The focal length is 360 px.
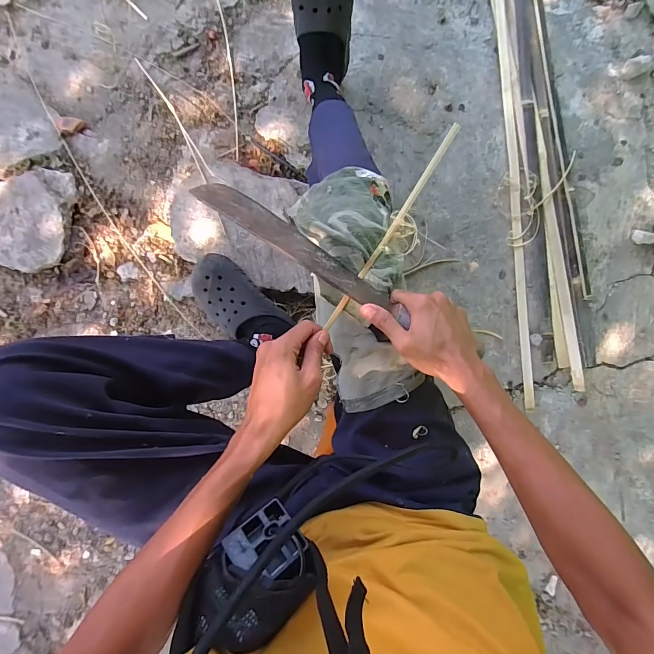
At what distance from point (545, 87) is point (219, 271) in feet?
2.659

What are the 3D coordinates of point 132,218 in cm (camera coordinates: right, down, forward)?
(-42.7, -24.2, 85.2)

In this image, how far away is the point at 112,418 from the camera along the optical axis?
42.2 centimetres

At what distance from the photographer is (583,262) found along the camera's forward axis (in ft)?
2.527

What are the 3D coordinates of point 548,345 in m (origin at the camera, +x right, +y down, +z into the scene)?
(0.505, 0.042, 0.784)

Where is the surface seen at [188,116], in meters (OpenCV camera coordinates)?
(-0.302, -0.469, 0.844)

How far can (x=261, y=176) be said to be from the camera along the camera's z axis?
0.773 meters

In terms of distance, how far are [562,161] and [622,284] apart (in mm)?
309

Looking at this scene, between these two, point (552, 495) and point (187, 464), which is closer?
point (552, 495)

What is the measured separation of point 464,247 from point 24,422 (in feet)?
2.569

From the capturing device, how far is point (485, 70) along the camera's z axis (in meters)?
0.804

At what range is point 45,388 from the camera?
1.217 ft

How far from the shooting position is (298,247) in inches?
16.53

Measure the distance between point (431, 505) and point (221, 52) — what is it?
0.999 meters

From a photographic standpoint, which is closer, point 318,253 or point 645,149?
point 318,253

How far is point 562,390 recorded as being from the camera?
79.0 cm

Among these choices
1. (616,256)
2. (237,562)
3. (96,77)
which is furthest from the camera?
(96,77)

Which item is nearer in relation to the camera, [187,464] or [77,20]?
[187,464]

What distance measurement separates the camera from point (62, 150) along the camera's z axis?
0.848m

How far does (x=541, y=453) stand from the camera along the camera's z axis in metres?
0.342

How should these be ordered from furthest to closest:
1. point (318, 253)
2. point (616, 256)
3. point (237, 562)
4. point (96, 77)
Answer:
point (96, 77) → point (616, 256) → point (318, 253) → point (237, 562)

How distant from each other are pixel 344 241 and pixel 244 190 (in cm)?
41.0

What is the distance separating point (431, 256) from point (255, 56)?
23.47 inches
